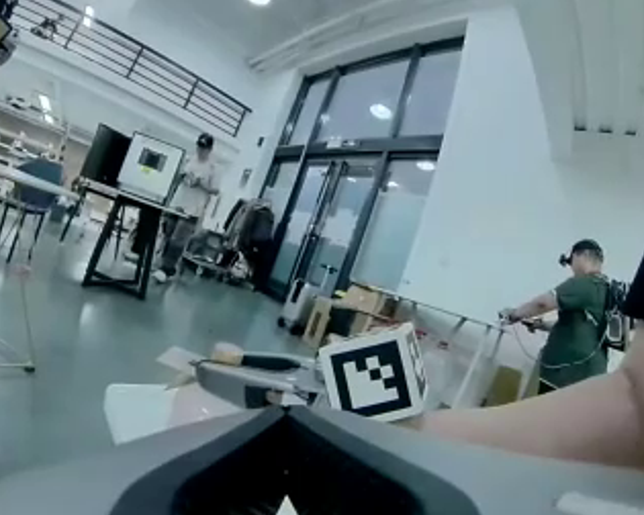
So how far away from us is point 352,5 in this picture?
449.0 cm.

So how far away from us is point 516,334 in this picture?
234.2 cm.

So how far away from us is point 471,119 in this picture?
309.2 cm.

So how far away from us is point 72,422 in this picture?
69.6 cm.

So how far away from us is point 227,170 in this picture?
603.8 cm.

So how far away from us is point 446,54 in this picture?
386.1 cm.

